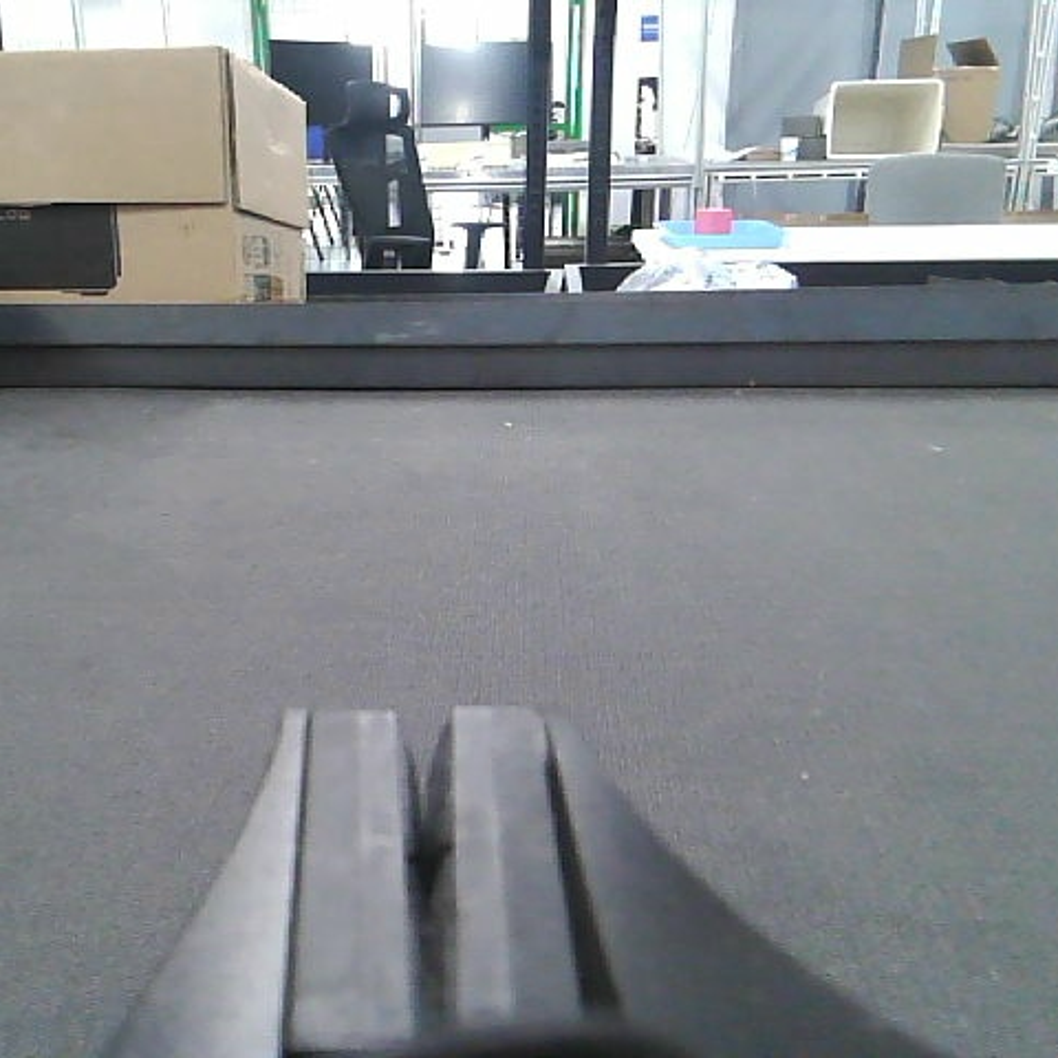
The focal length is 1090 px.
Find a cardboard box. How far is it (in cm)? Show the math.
Pixel: (20, 175)
Opposite edges: (18, 54), (18, 300)
Size in pixels = 300 − 54 = 246 px
True size ≈ 21.0 cm
Distance from the camera = focal length × true size ÷ size in pixels = 1090 × 21.0 ÷ 246 = 93.0 cm
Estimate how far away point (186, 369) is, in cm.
97.6
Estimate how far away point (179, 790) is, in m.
0.40
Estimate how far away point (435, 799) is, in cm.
9.6
